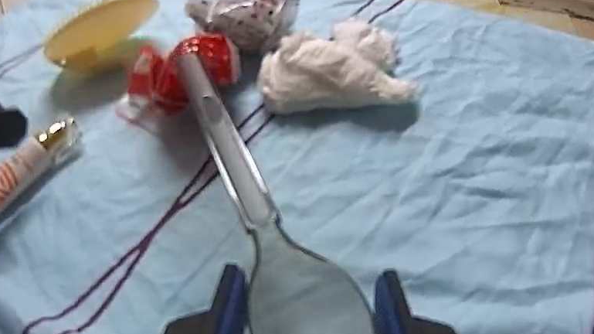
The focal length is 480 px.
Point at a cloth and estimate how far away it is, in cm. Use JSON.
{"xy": [310, 73], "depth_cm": 22.1}
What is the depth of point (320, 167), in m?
0.204
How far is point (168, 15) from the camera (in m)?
0.312
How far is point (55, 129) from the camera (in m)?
0.212
